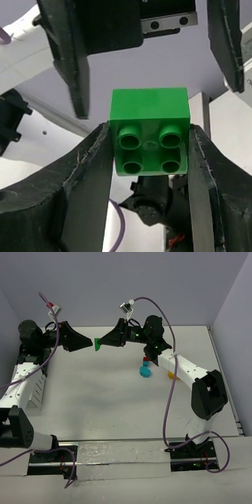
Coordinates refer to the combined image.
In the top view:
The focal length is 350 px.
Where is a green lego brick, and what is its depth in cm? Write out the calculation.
Position in the image: (150, 131)
Opposite edges: (148, 88), (151, 175)
Apparent size = √((151 - 148)² + (175 - 88)²) = 87 px
Real size ≈ 3.7 cm
Distance = focal length × real size / apparent size = 350 × 3.7 / 87 = 14.9 cm
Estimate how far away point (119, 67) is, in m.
0.792
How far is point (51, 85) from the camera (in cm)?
84.0
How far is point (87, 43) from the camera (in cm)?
22.4
